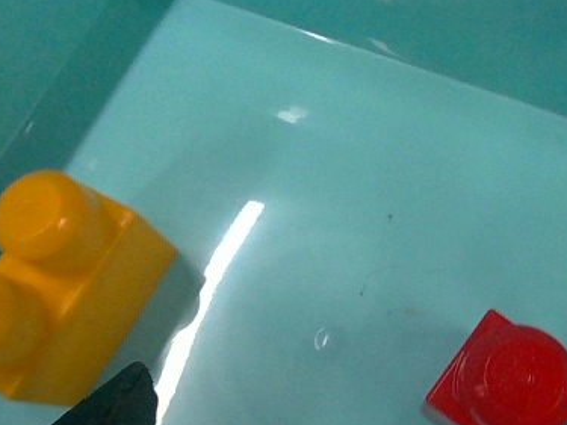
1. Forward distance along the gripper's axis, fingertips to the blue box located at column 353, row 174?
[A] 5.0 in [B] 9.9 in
[A]
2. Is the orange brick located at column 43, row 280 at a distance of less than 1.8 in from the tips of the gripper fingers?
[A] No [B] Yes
[A]
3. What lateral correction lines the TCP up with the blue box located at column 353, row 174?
0.3 in left
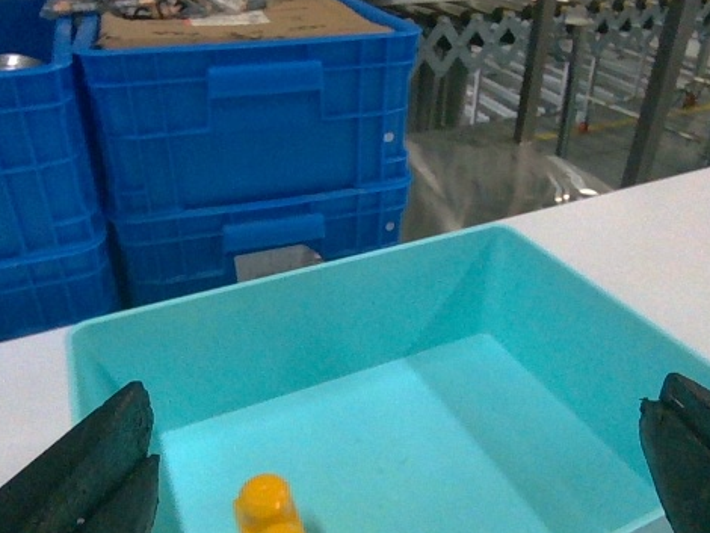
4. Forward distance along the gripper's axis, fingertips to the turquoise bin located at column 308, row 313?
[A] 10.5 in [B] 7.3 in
[A]
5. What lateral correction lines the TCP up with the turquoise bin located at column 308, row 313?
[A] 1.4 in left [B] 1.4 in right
[A]
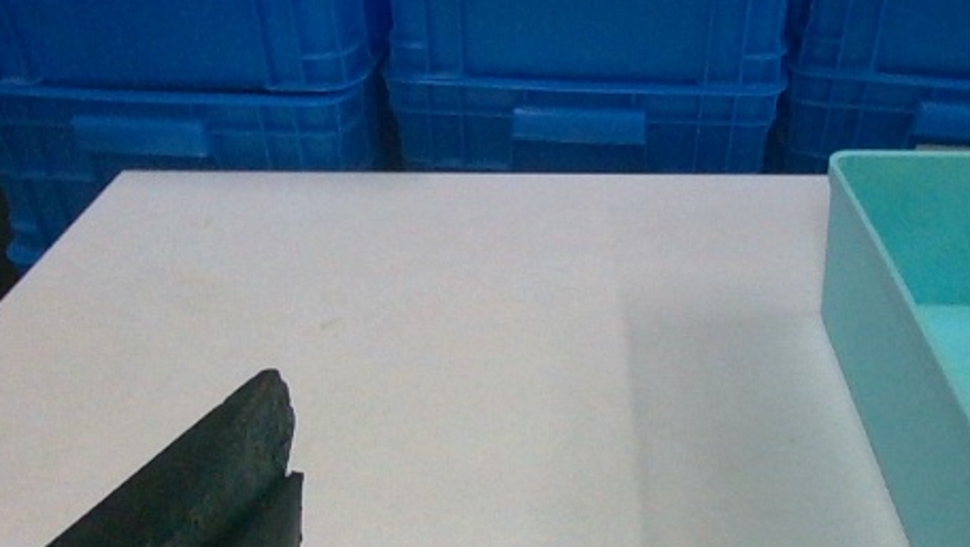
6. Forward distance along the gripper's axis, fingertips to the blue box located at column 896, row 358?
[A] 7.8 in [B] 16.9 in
[A]
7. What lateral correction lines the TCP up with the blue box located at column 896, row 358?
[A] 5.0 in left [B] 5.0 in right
[B]
